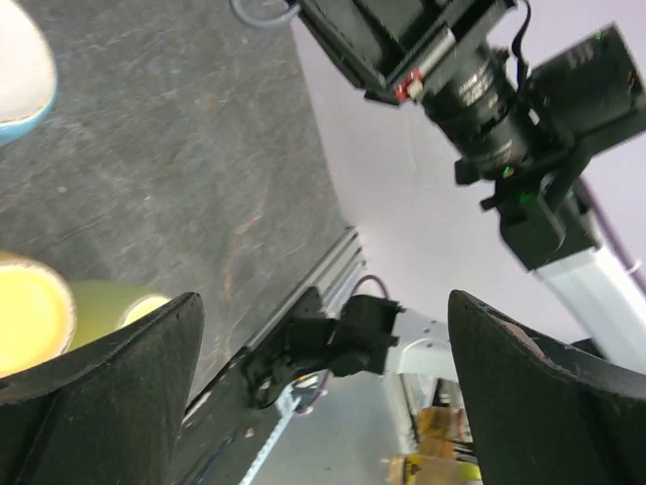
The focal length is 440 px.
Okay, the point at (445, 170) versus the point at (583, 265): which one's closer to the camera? the point at (583, 265)
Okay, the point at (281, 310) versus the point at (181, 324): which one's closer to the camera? the point at (181, 324)
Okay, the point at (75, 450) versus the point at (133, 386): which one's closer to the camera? the point at (75, 450)
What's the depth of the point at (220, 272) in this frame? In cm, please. 47.5 centimeters
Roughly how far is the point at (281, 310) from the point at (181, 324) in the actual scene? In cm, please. 45.8 centimeters
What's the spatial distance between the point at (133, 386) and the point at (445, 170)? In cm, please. 68.1 centimeters
